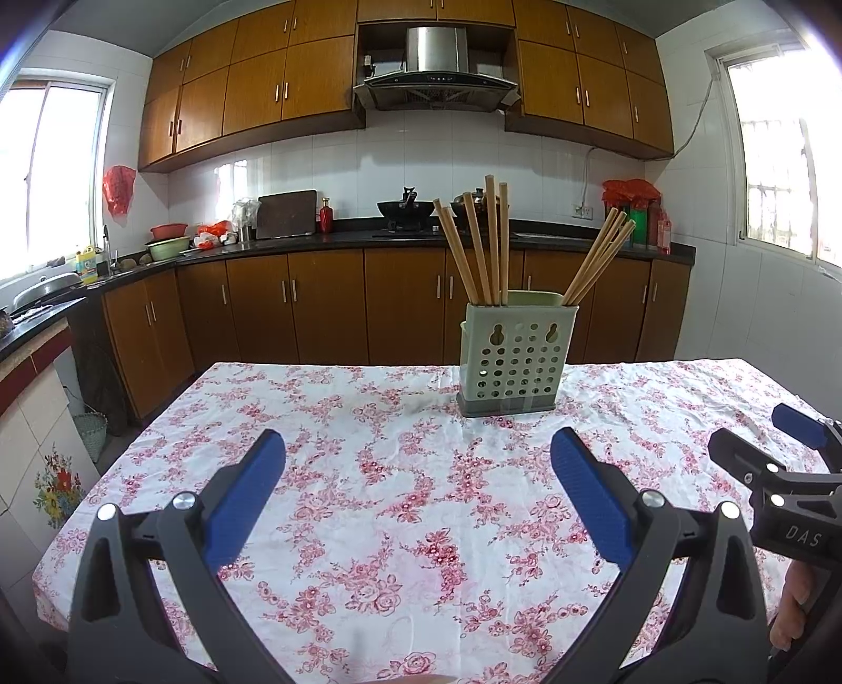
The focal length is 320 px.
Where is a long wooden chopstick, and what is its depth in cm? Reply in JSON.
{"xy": [487, 293], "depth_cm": 31.5}
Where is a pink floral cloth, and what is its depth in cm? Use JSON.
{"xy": [419, 537], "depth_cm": 22.3}
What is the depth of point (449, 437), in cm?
34.7
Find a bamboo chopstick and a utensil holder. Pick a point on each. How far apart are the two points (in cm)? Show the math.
Bamboo chopstick: pixel (448, 227), depth ≈ 27.3 cm
Utensil holder: pixel (515, 348), depth ≈ 35.2 cm
Difference in the image plane ≈ 13.6 cm
Depth difference = 35.2 - 27.3 = 7.9 cm
Total distance = √(difference in the image plane² + depth difference²) = √(13.6² + 7.9²) = 15.7 cm
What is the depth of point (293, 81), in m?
1.224
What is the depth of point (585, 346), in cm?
158.5
